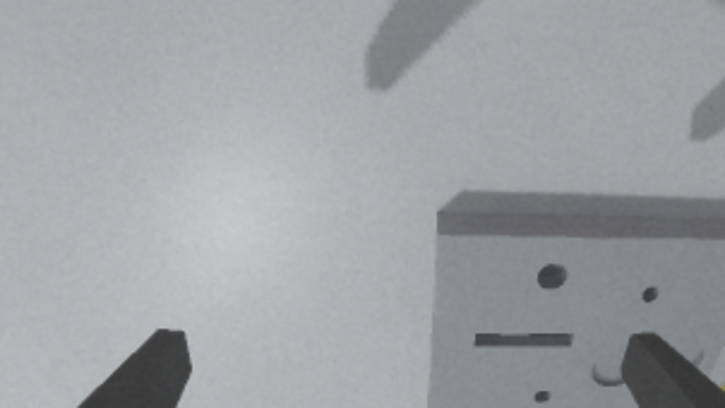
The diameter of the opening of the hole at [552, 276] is 1 cm.
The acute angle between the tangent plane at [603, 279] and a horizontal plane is 0°.
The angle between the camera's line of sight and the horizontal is 63°.
